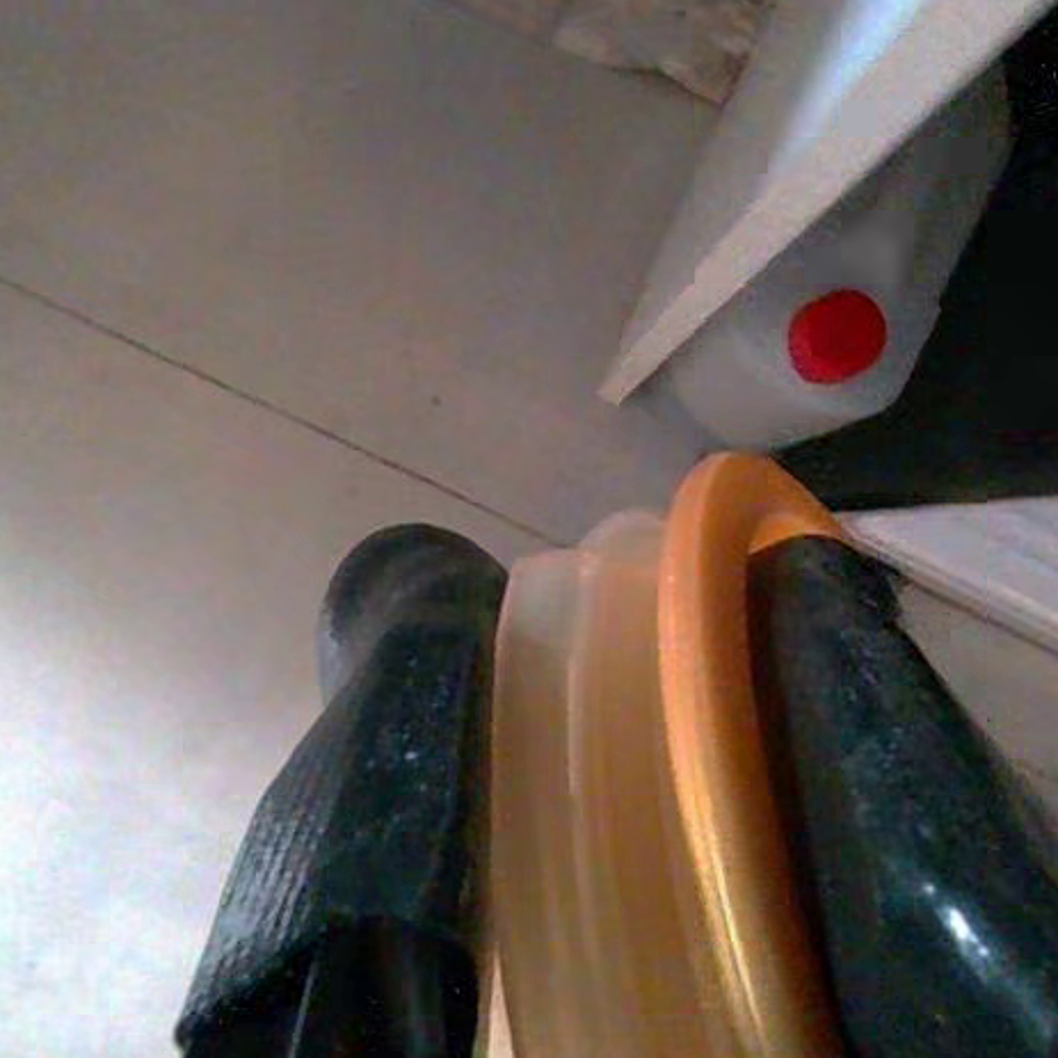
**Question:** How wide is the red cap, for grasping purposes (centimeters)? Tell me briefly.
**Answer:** Looks like 4.7 cm.

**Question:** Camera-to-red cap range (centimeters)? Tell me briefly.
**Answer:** 44.3 cm from the camera.

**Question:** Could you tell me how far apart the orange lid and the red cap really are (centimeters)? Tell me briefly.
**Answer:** Roughly 40.9 cm in a straight line.

